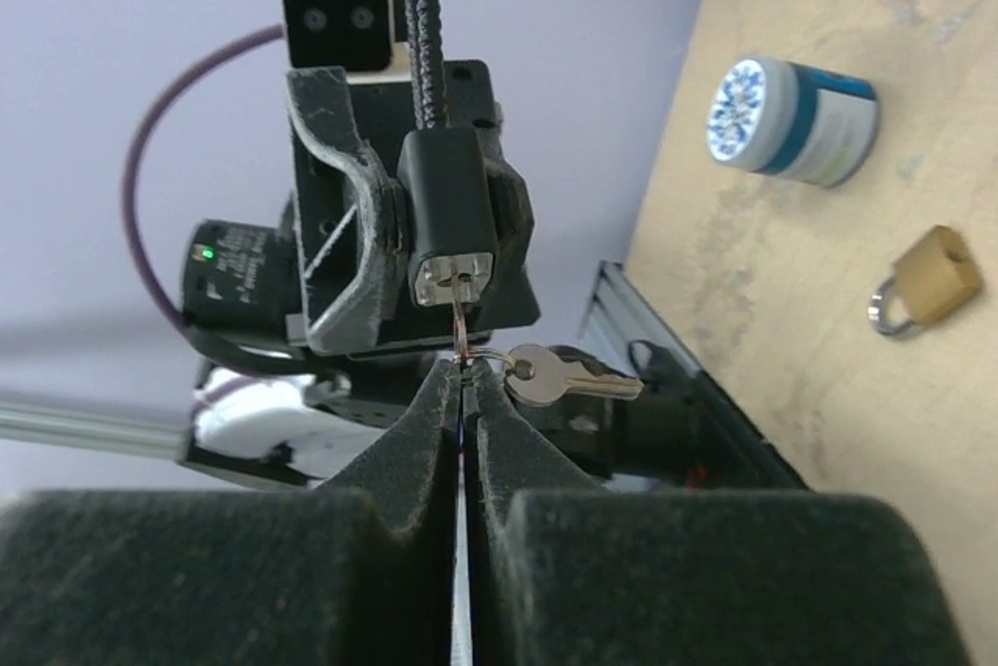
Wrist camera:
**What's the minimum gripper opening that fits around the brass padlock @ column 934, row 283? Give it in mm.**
It's about 35 mm across.

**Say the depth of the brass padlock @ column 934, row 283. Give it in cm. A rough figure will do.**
It's about 31 cm away.

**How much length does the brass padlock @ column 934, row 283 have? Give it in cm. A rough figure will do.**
Roughly 6 cm.

